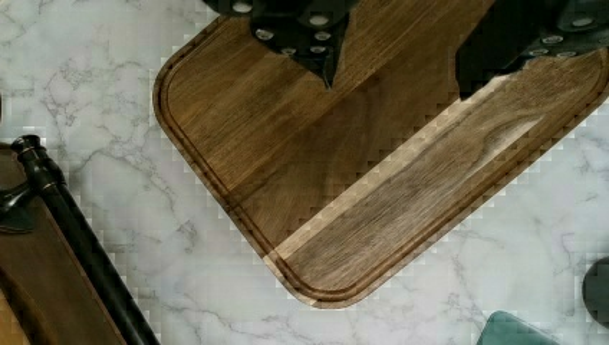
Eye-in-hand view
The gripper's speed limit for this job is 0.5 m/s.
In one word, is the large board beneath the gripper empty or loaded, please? Empty
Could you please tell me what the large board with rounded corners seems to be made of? It seems to be made of wood.
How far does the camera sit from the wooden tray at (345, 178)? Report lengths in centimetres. 43
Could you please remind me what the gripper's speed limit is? 0.5 m/s
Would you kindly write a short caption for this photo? A robot gripper hovers over a brown board on a marbled surface.
